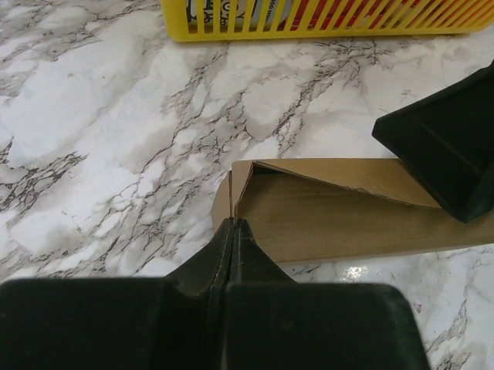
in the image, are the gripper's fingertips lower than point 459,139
Yes.
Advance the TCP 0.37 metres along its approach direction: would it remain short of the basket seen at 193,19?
no
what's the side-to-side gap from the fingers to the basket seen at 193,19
0.043 metres left, approximately.
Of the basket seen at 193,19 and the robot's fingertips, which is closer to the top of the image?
The basket seen at 193,19 is nearer the top of the image than the robot's fingertips.
